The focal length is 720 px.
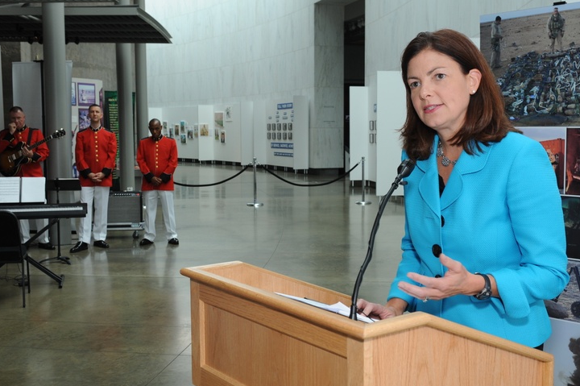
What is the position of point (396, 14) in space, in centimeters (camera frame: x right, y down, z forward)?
(263, -440, 1767)

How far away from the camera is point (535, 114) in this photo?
354cm

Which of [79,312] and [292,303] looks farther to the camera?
[79,312]

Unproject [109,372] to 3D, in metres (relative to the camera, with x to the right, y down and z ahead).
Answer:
(-1.26, 1.26, 5.05)

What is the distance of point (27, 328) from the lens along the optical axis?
246 inches

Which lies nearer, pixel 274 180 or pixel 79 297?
pixel 79 297

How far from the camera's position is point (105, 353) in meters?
5.49

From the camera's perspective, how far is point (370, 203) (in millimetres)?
16089

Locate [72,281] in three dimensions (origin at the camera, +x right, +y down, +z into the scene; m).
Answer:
(-2.46, 1.00, 8.21)

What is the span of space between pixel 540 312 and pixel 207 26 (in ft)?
101

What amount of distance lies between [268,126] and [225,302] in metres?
25.3

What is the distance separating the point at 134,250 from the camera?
10428 millimetres

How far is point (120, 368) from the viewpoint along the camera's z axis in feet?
16.8

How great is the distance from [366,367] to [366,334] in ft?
0.24

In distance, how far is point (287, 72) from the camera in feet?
86.2

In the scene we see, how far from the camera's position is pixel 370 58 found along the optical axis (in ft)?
66.2

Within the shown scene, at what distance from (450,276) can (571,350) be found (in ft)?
6.32

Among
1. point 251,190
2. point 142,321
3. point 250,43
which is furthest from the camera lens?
point 250,43

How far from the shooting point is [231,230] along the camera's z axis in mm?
12008

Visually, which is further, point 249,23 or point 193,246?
point 249,23

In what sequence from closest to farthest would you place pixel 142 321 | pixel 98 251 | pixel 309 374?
pixel 309 374
pixel 142 321
pixel 98 251

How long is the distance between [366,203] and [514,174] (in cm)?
1413

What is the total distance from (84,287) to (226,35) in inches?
937
